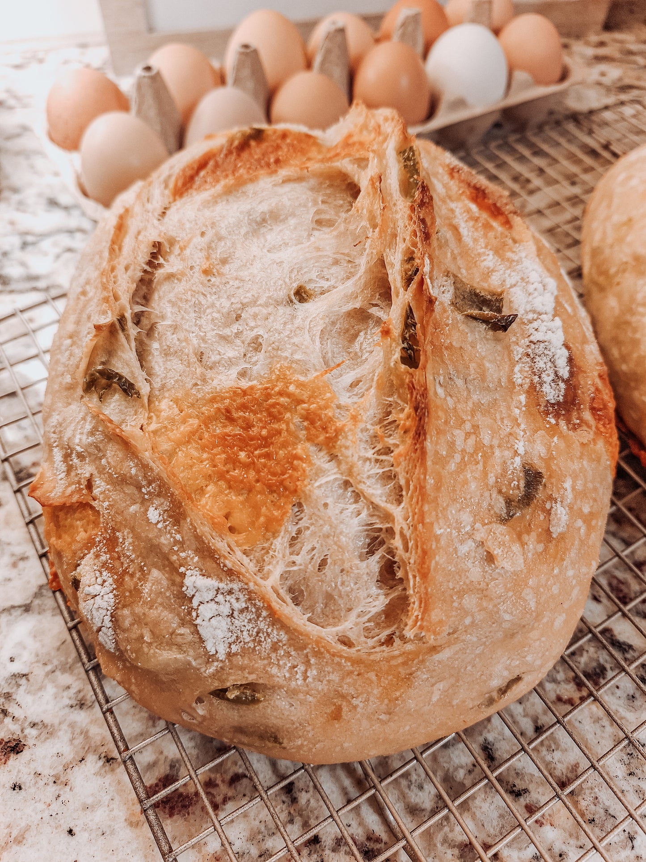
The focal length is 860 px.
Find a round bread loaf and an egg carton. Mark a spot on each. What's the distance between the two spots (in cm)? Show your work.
Round bread loaf: at (327, 442), depth ≈ 28.1 cm
Egg carton: at (438, 129), depth ≈ 45.6 cm
Difference across the image ≈ 17.5 cm
Depth difference = 45.6 - 28.1 = 17.5 cm
Straight-line distance = √(difference across the image² + depth difference²) = √(17.5² + 17.5²) = 24.7 cm
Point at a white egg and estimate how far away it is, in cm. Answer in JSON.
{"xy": [469, 65], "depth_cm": 44.7}
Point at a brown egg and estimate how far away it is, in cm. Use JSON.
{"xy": [118, 154], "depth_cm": 40.3}
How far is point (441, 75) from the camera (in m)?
0.455
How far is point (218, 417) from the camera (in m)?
0.289
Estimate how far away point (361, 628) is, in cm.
27.7
